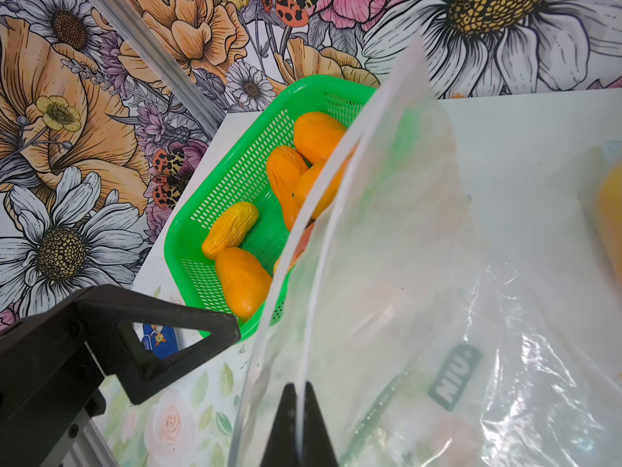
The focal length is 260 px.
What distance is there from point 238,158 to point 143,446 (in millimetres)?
454

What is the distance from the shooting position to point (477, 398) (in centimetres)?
25.8

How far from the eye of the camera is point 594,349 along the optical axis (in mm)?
247

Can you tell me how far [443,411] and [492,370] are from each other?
0.062 metres

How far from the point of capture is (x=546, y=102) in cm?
36.2

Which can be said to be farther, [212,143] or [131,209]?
[212,143]

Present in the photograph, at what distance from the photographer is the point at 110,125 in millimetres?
533

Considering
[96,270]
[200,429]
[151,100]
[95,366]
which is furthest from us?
[151,100]

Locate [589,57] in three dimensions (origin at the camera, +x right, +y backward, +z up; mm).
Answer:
(328, -337, 193)

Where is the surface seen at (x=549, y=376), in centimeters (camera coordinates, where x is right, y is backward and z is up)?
(22.1, -25.0, -12.3)

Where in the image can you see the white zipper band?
[319,193]

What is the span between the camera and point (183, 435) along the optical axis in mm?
361

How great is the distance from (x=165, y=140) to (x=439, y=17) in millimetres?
590

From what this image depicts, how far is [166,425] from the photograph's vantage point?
14.86 inches

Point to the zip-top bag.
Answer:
[395,242]

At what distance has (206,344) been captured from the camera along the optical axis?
0.465 ft

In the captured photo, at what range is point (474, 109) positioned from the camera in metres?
0.400

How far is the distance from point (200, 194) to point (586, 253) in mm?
500

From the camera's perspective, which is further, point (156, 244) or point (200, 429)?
point (156, 244)
